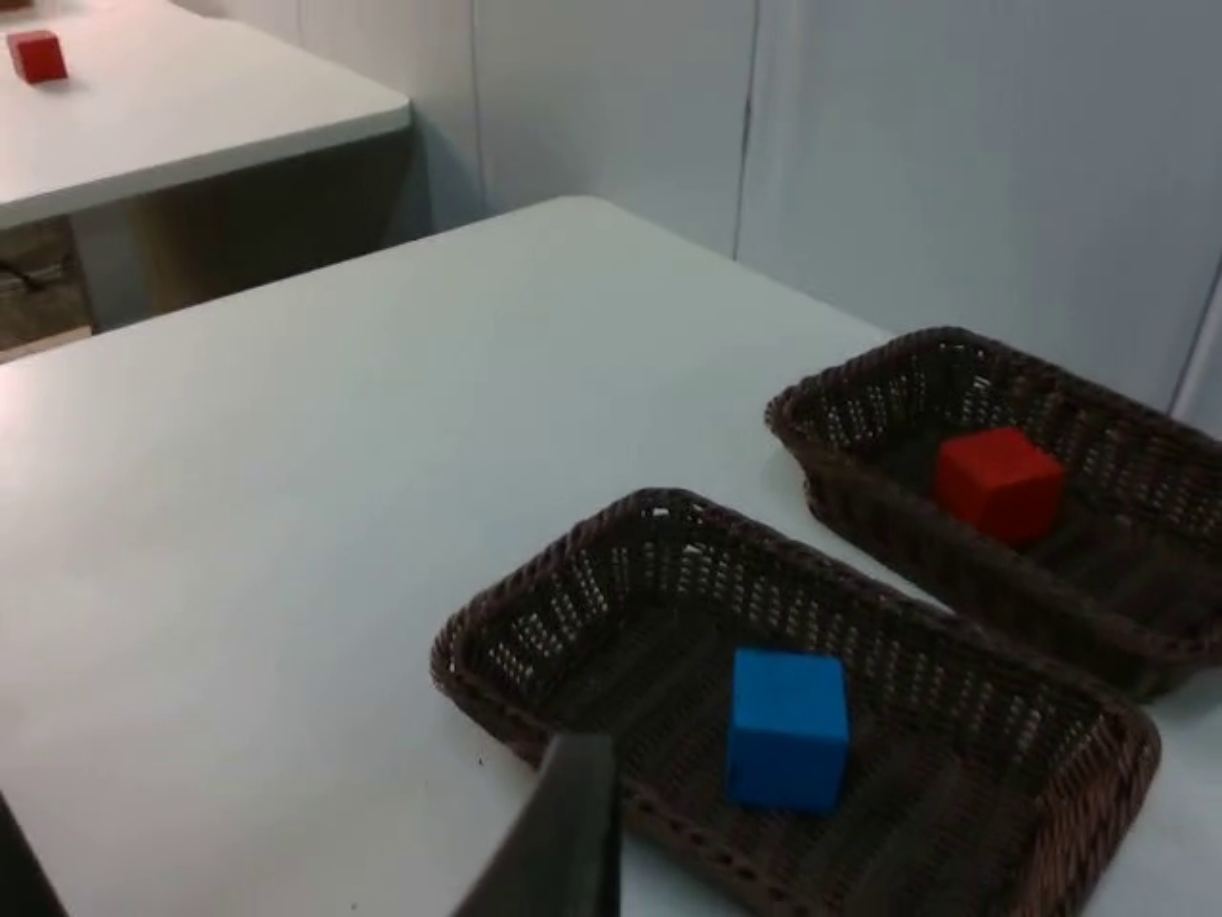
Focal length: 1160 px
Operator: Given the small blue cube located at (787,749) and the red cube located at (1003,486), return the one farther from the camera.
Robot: The more distant is the red cube.
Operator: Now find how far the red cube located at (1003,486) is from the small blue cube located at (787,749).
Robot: It comes to 0.229 m.
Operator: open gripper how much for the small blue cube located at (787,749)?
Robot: 0.051 m or so.
